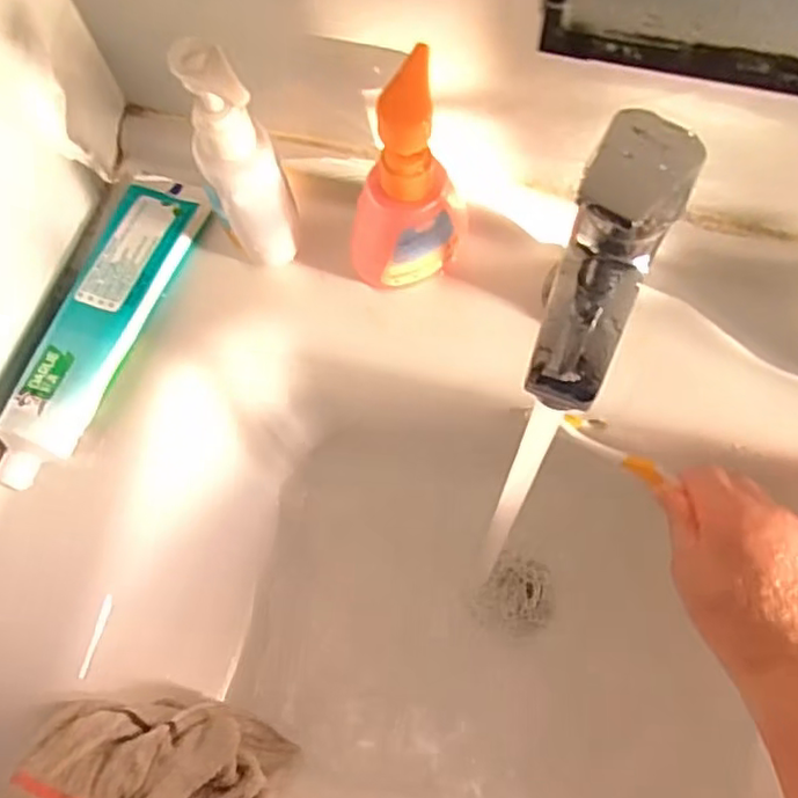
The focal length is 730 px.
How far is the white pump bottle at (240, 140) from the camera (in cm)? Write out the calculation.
Opposite edges: (181, 39), (286, 265)
Real size: about 12.6 cm
Size in pixels = sqrt((286 - 181)^2 + (265 - 39)^2) = 249 px
Distance = focal length * real size / size in pixels = 730 * 12.6 / 249 = 36.9 cm
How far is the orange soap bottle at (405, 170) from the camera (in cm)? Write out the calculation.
Opposite edges: (425, 44), (379, 288)
Real size: about 12.7 cm
Size in pixels = sqrt((425 - 379)^2 + (288 - 44)^2) = 248 px
Distance = focal length * real size / size in pixels = 730 * 12.7 / 248 = 37.4 cm
